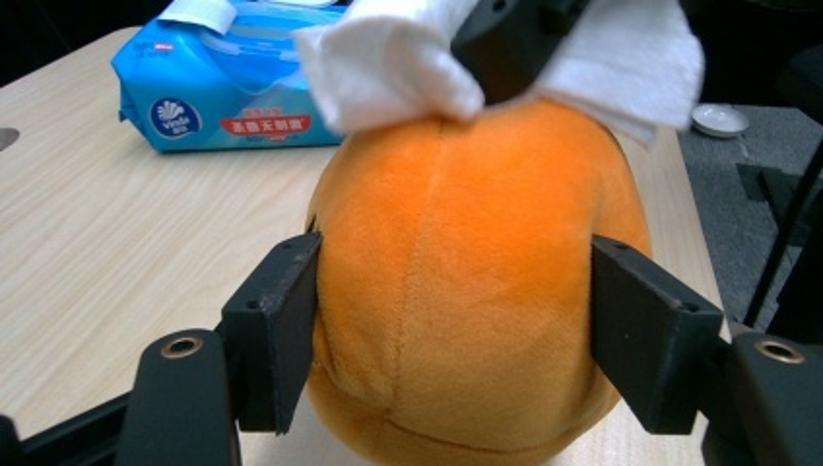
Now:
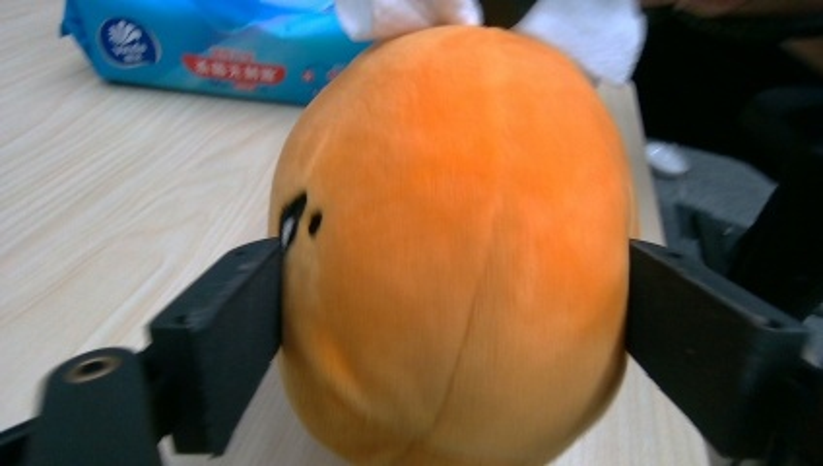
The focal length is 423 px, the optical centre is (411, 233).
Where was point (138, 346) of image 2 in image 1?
hidden
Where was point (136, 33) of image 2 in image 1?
[180, 109]
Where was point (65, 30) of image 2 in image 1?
[122, 115]
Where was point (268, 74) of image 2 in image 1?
[296, 123]
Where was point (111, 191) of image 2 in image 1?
[177, 253]
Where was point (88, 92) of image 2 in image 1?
[147, 164]
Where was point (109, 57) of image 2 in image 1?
[160, 131]
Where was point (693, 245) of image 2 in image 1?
[764, 207]
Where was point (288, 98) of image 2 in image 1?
[316, 141]
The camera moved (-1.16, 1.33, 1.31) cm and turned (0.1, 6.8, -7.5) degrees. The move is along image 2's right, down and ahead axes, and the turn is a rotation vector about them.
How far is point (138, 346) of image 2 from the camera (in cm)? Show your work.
Same point in image 1: hidden, so can't triangulate
Estimated depth ≈ 15.5 cm
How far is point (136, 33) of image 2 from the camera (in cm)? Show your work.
Same point in image 1: (180, 109)
Lens distortion: small
Without the rotation = (180, 109) rotated by (-0.1, -6.8, 7.5) degrees = (130, 66)
Shift in y = 66 - 33 = 33 px
Pixels from centre = 66 - 233 = -167 px
Depth = (focal length · move down - pixels from centre · move ahead) / shift = (423 · 1.33 - (-167) · 1.31) / 33 = (562.59 - (-218.77)) / 33 = 781.36 / 33 = 23.7 cm
